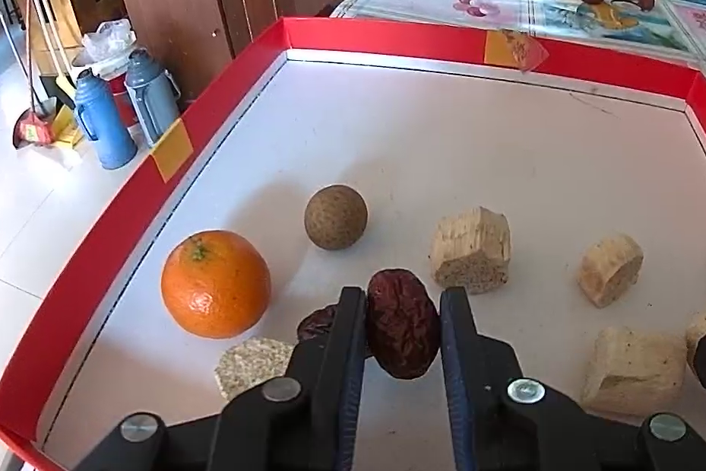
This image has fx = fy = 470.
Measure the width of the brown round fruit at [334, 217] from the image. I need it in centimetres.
~2.2cm
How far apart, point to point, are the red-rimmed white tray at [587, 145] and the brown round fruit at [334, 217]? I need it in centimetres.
~13.3cm
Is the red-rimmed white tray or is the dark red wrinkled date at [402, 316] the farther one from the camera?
the red-rimmed white tray
